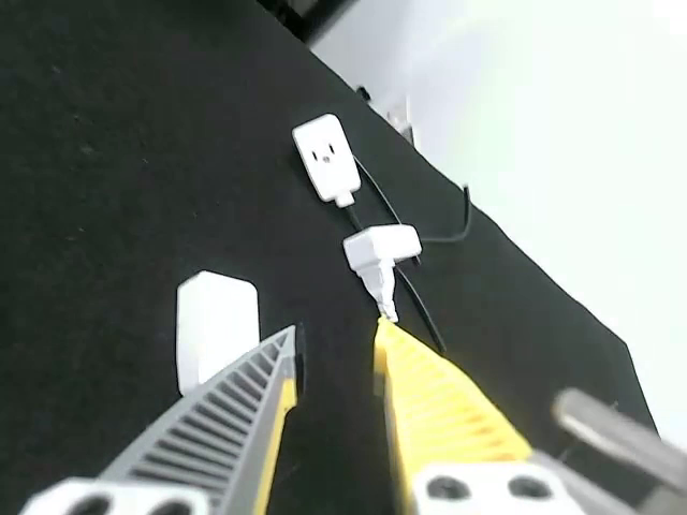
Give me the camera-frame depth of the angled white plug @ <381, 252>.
about 11.7 in
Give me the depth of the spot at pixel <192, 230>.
about 9.1 in
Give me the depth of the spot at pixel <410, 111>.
about 54.1 in
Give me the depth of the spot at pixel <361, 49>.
about 58.2 in
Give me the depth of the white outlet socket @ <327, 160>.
about 12.1 in
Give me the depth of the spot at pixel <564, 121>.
about 38.5 in
